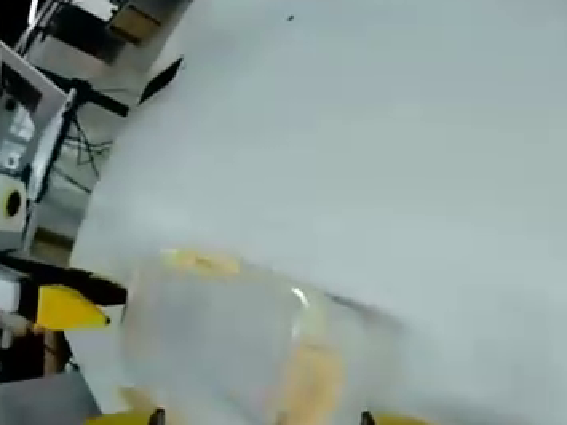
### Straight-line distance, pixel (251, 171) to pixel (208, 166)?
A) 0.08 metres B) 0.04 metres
A

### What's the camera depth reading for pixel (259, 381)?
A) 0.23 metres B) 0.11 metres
A

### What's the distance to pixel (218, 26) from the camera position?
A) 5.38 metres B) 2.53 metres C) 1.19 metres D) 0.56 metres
D

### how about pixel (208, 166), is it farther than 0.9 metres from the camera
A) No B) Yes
A

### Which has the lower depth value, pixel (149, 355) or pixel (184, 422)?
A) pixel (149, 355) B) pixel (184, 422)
B

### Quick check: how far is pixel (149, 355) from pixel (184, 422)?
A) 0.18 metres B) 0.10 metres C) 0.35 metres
B

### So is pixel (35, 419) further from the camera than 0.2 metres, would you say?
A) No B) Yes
B

